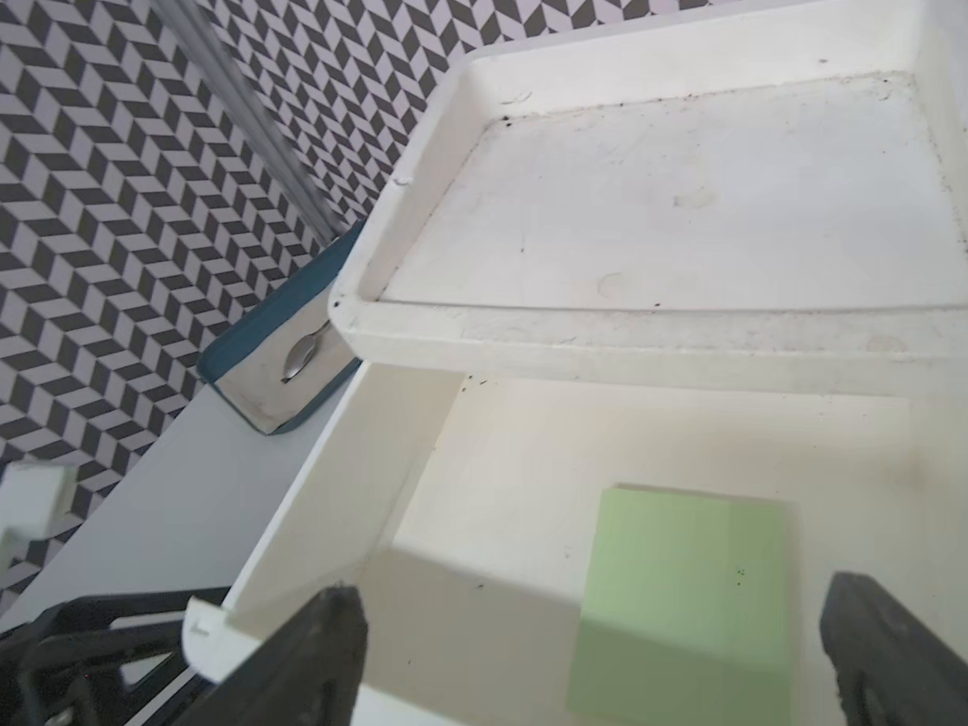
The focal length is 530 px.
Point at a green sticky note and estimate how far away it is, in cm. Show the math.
Location: (686, 636)
Edges: (581, 609), (792, 630)
Span in pixels = √((792 - 581)² + (630 - 609)²) = 212 px
Real span ≈ 7.7 cm
Depth = focal length · real span / span in pixels = 530 · 7.7 / 212 = 19.2 cm
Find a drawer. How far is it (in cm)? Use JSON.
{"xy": [443, 497], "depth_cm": 27.2}
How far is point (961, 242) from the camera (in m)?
0.183
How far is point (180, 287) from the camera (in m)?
0.658
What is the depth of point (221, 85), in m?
0.658
